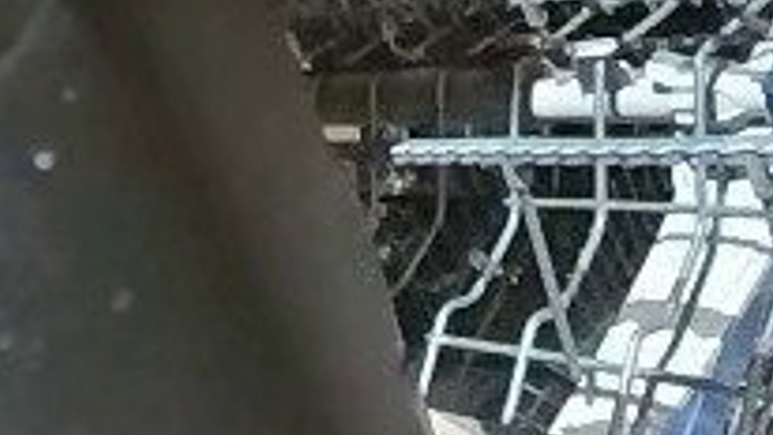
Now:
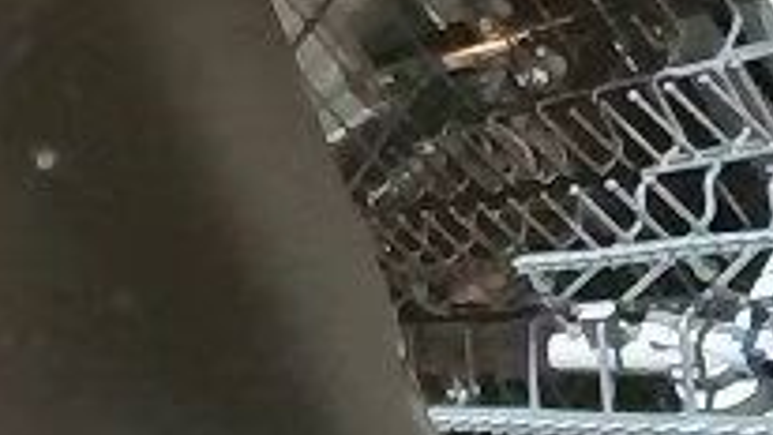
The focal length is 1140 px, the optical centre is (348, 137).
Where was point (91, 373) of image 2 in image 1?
on the gripper
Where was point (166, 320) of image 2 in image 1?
on the gripper
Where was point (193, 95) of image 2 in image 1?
on the gripper
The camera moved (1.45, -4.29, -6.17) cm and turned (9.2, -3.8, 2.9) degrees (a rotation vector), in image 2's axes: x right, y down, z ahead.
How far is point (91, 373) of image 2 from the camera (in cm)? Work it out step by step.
In image 1: it moves with the camera, so can't triangulate
Depth: about 6.5 cm
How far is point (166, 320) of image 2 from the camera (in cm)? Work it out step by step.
In image 1: it moves with the camera, so can't triangulate
Depth: about 6.5 cm
